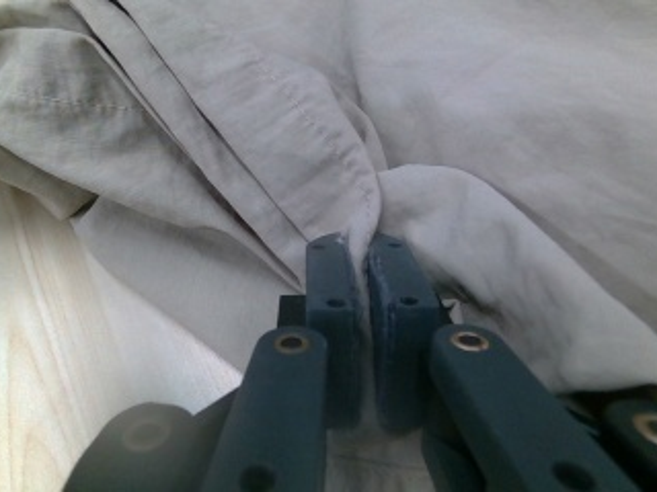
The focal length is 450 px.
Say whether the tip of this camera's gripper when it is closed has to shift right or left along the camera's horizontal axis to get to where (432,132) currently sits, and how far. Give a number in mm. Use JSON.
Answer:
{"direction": "right", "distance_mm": 25}

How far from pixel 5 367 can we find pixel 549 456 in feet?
0.576

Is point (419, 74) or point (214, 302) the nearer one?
point (214, 302)

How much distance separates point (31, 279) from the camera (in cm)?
16.8

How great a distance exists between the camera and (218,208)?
0.430 ft

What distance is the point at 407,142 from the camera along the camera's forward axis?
0.434 ft

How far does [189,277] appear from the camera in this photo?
13.0 cm

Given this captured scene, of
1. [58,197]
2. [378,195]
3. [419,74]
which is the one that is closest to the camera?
[378,195]

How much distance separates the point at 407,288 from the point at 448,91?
0.078 meters

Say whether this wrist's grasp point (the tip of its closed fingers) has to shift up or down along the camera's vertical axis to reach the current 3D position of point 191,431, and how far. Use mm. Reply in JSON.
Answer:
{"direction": "down", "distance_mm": 18}

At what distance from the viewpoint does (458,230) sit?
103 mm

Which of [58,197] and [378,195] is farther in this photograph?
[58,197]

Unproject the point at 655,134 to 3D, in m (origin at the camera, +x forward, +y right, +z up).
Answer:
(0.103, 0.075, 0.026)

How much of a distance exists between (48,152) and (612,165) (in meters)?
0.170

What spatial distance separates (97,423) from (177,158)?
87 millimetres

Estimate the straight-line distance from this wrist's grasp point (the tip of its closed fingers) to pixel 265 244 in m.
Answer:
0.024

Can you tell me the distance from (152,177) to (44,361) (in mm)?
75

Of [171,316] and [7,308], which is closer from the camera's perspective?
[171,316]

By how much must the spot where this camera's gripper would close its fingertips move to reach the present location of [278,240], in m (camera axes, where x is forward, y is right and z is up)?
(0.002, -0.018, 0.008)

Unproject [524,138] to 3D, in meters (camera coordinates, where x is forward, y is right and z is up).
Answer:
(0.116, 0.051, 0.028)

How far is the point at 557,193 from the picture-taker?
0.107 metres

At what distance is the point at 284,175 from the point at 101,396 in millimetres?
89

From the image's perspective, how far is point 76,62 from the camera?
0.159 metres

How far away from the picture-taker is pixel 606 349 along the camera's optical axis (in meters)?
0.080

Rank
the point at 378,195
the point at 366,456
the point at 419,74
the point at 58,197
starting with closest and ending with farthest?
the point at 366,456 < the point at 378,195 < the point at 419,74 < the point at 58,197

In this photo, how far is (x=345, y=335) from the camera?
0.077m

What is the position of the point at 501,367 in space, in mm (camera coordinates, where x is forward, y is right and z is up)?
(64, 25, -17)
